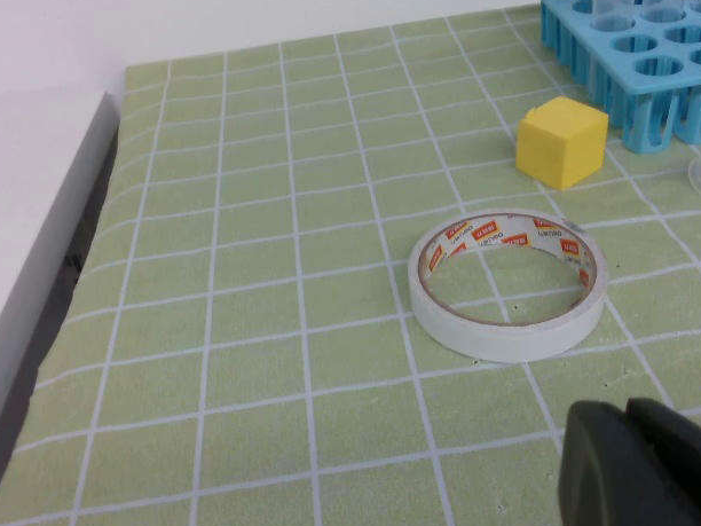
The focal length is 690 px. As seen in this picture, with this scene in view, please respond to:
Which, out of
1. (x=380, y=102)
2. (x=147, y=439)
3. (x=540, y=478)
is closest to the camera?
(x=540, y=478)

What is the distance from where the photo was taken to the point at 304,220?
41.5cm

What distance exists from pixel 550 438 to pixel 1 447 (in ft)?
0.889

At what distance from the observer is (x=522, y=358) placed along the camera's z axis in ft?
1.009

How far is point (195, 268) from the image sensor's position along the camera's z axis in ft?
1.282

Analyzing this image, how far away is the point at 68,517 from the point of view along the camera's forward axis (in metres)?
0.276

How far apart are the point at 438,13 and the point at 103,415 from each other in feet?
1.517

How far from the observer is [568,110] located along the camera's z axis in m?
0.402

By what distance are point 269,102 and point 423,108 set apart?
4.76 inches

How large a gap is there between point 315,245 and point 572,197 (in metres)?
0.149

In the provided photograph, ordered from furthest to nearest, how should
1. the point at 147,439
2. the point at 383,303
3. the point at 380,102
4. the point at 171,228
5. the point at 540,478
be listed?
the point at 380,102 → the point at 171,228 → the point at 383,303 → the point at 147,439 → the point at 540,478

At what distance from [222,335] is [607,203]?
0.731 ft

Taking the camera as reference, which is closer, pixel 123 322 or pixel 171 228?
pixel 123 322

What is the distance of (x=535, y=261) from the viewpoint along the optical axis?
1.182 ft

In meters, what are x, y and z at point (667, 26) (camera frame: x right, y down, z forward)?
(0.196, -0.146, 0.437)

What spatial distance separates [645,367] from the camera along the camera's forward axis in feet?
0.981

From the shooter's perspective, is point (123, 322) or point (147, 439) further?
point (123, 322)

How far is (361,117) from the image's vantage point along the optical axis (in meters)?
0.507

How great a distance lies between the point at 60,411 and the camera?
1.048ft

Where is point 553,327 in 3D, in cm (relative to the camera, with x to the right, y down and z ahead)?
(8.8, 2.8, 30.2)

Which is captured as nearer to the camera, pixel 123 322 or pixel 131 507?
pixel 131 507

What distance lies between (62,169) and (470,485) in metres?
0.379

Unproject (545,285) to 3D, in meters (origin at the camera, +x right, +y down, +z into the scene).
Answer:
(0.097, 0.011, 0.346)
